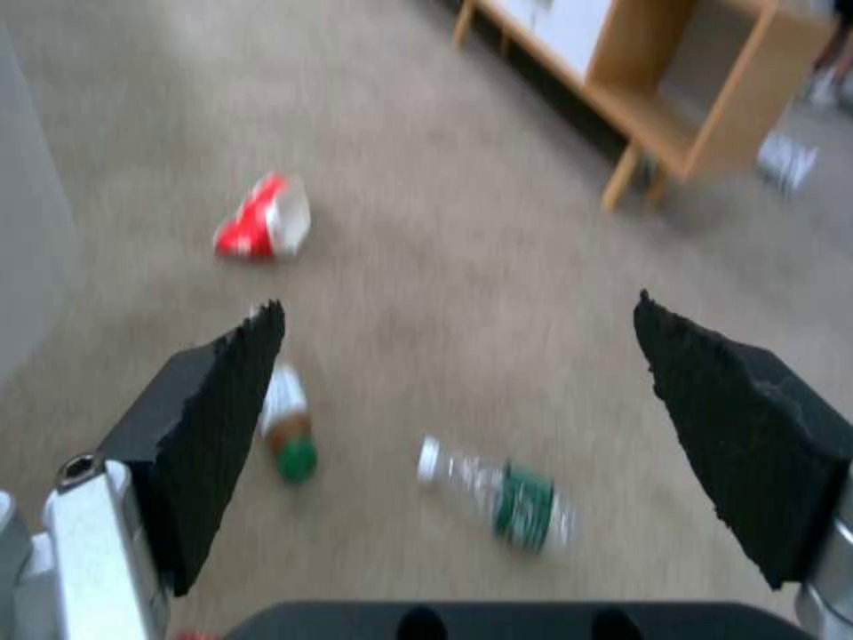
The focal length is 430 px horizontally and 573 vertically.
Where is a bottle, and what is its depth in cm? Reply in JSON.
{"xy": [522, 508], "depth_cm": 45.2}
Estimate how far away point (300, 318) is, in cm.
60.0
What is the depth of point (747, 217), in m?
1.236
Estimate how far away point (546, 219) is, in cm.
93.3
